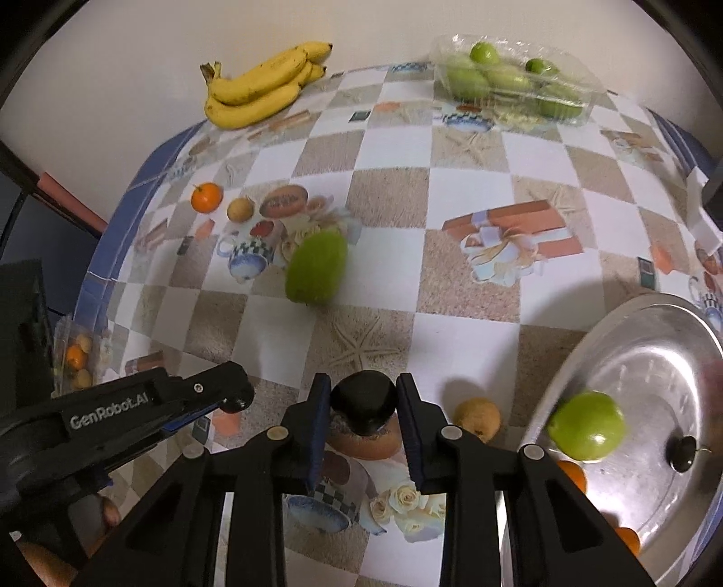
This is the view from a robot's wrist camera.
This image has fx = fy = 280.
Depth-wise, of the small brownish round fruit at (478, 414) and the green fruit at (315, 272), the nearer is the small brownish round fruit.
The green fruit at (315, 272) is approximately 3.4 centimeters in width.
